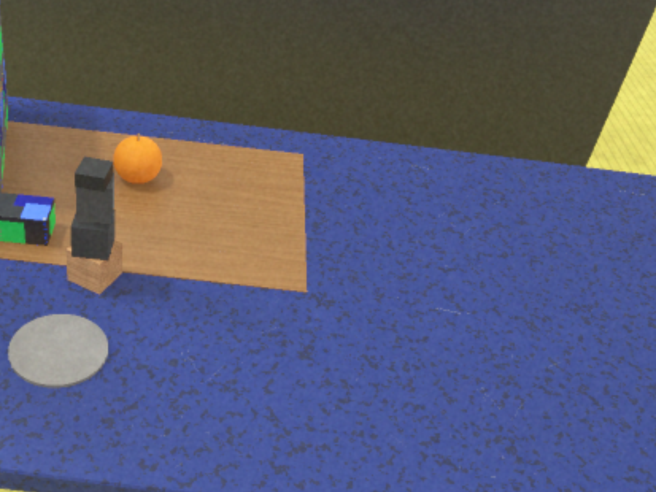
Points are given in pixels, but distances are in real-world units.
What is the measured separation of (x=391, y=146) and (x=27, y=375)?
2.114 feet

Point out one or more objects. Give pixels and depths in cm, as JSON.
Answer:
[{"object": "cube", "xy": [92, 238], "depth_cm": 79.1}]

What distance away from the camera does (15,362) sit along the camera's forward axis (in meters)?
0.732

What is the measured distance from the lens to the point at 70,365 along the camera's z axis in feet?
2.434

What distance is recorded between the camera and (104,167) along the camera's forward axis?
30.07 inches

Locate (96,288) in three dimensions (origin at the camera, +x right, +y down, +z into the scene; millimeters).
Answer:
(-246, 45, 825)

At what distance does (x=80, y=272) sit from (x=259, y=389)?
9.11 inches

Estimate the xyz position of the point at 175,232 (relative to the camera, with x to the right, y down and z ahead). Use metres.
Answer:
(-0.181, -0.016, 0.934)

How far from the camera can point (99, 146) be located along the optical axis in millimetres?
1051

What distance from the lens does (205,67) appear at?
54.42 inches

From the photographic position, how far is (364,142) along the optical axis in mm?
1176

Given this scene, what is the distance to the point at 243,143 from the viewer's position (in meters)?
1.119

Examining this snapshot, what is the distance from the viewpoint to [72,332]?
776 millimetres
